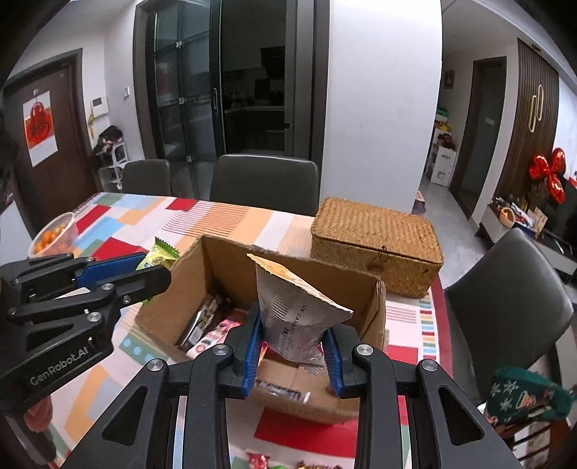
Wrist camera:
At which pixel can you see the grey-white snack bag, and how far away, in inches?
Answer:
<292, 310>, 3.5 inches
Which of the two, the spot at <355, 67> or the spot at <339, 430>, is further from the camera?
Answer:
spot at <355, 67>
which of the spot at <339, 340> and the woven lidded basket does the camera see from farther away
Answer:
woven lidded basket
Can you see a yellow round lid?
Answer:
No
